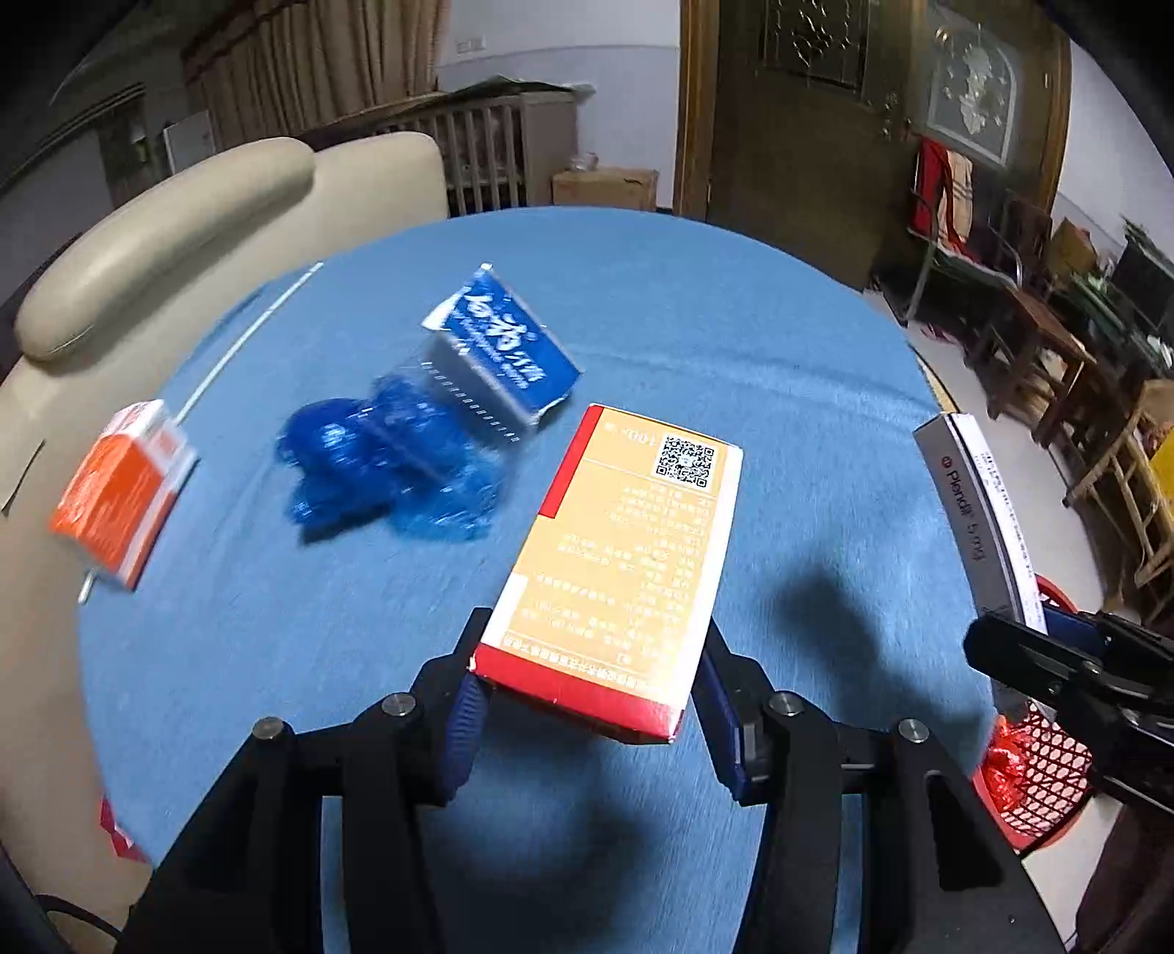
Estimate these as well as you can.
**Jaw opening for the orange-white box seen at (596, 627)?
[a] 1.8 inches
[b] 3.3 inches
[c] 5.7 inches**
a

